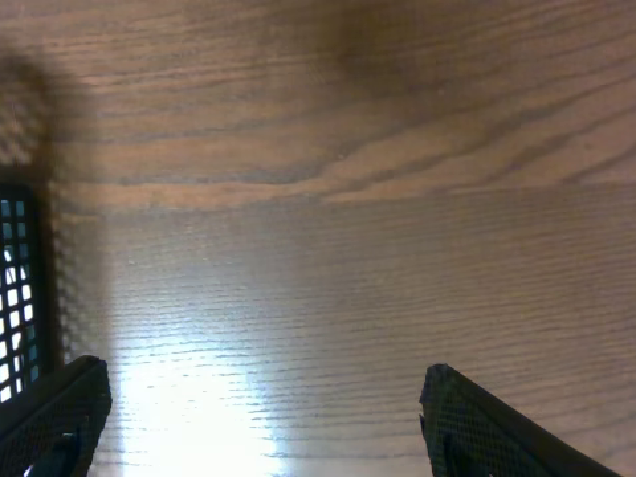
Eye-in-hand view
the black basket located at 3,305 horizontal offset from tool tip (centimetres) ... left: 13.5
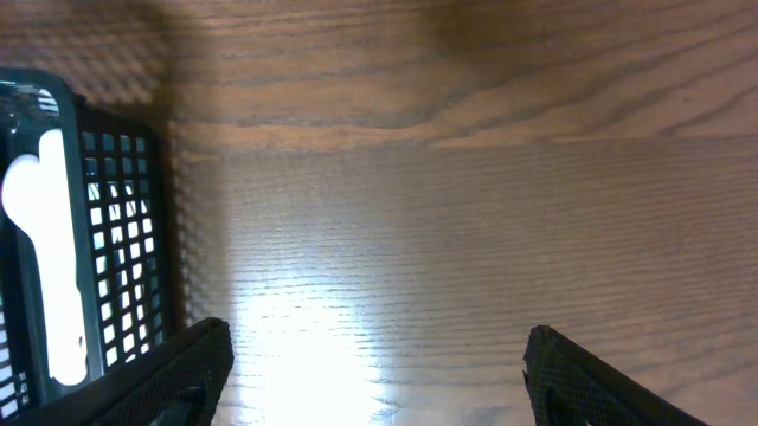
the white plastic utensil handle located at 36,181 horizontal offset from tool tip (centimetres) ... left: 21.9
